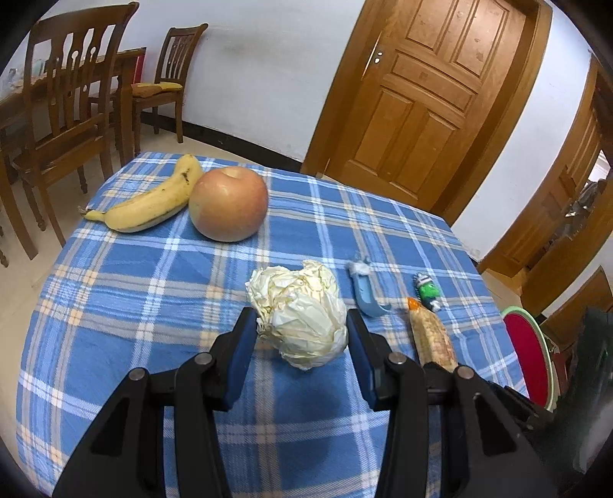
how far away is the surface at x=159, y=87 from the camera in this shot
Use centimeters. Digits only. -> 96.9
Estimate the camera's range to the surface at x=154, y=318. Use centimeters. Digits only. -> 13.7
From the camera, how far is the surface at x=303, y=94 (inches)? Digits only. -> 43.0
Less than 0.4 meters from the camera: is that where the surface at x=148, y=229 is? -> yes
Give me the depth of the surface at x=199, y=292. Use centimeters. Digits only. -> 16.3
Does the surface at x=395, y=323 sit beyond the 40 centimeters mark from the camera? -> no
